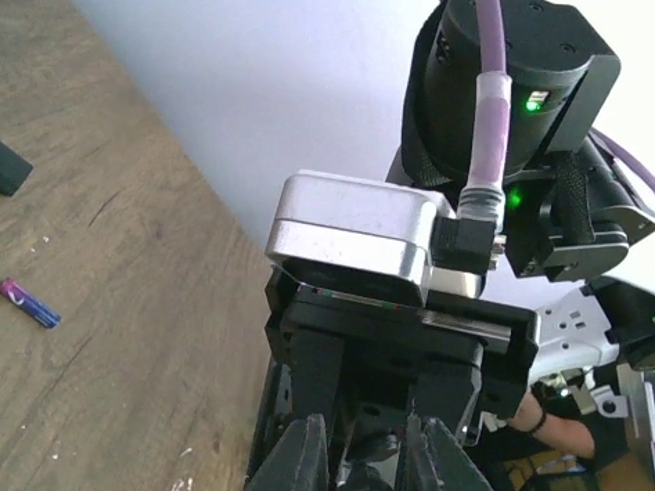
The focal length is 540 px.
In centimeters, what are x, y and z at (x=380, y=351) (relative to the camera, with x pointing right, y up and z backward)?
(1.8, -3.7, -18.6)

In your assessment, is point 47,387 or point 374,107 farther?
point 374,107

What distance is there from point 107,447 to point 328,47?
19.65 inches

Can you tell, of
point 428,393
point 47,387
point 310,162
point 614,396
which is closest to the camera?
point 428,393

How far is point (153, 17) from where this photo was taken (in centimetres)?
65.1

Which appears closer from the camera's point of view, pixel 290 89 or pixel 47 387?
pixel 47 387

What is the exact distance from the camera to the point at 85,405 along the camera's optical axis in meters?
0.377

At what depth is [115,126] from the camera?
0.568m

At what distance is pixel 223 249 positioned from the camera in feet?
2.136

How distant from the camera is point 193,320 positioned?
53.2 cm

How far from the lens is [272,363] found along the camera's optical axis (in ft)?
2.062

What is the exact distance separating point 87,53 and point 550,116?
53.0 centimetres

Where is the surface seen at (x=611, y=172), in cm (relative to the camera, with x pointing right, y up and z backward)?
(14.4, 3.7, -26.7)

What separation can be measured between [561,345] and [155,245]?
0.388 m

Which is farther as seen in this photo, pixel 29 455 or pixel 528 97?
pixel 29 455

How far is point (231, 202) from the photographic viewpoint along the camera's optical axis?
0.764 meters

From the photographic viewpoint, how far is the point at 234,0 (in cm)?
64.0

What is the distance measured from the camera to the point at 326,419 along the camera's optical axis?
175 millimetres

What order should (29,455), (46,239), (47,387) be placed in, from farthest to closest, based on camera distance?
1. (46,239)
2. (47,387)
3. (29,455)

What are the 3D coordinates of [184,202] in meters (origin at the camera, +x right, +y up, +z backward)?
(-0.159, 0.048, -0.621)

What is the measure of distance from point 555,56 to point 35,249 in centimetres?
36.7

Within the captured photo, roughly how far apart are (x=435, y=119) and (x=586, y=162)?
92mm

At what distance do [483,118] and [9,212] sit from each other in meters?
0.363
